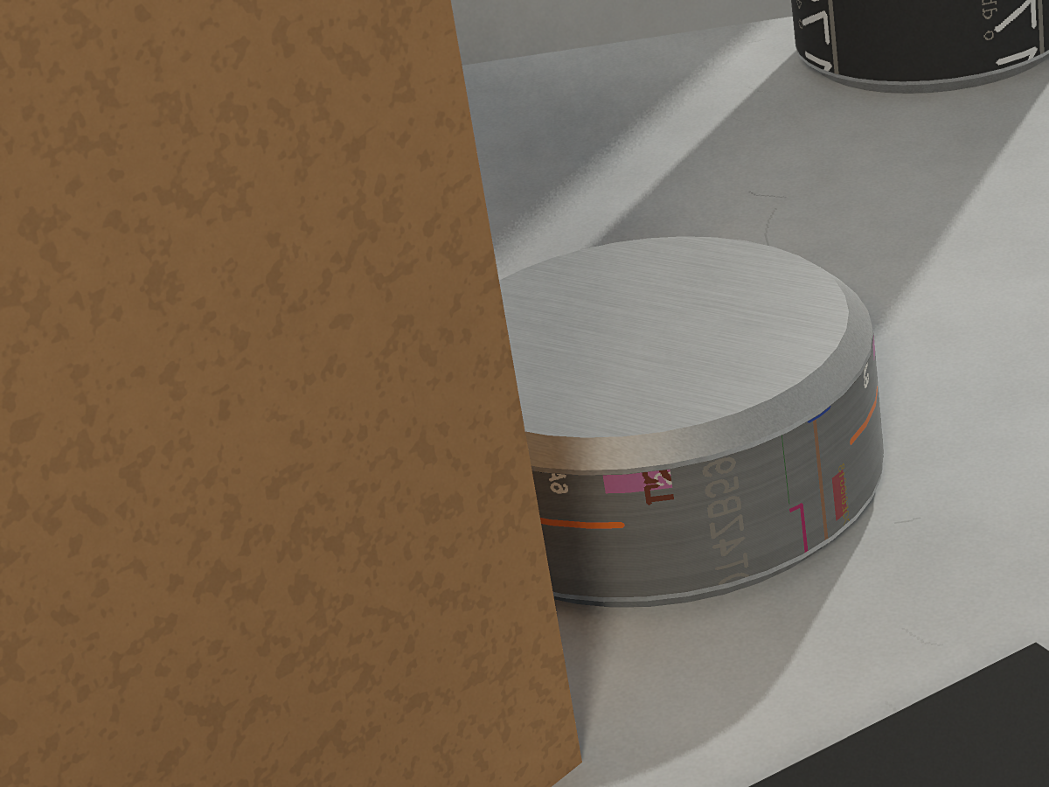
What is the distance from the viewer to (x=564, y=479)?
15.08 inches

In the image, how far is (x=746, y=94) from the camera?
0.598 meters

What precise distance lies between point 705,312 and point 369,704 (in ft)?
0.405

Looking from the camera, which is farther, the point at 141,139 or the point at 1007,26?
the point at 1007,26

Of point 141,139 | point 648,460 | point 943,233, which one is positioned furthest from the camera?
point 943,233

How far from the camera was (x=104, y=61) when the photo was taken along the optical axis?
0.863ft

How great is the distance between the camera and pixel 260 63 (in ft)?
0.918

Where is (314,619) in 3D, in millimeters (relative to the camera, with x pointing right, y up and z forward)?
(-29, -31, 310)

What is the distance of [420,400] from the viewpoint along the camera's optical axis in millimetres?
315

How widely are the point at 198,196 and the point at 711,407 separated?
0.132m

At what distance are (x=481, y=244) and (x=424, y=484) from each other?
35mm

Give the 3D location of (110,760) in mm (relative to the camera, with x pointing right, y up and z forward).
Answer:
(-53, -47, 290)

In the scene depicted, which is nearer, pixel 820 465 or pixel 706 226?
pixel 820 465

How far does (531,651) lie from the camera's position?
34.6 centimetres

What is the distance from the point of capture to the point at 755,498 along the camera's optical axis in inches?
15.17

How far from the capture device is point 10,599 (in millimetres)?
272

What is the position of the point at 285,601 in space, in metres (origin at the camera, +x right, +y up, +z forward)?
(-0.032, -0.028, 0.305)

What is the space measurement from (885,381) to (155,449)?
0.685 feet

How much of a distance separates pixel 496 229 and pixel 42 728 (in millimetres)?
283

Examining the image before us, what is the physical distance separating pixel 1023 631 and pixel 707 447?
0.199ft

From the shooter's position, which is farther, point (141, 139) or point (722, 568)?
point (722, 568)

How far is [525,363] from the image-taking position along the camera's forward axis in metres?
0.409

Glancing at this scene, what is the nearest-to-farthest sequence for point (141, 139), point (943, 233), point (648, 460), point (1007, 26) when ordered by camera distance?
1. point (141, 139)
2. point (648, 460)
3. point (943, 233)
4. point (1007, 26)
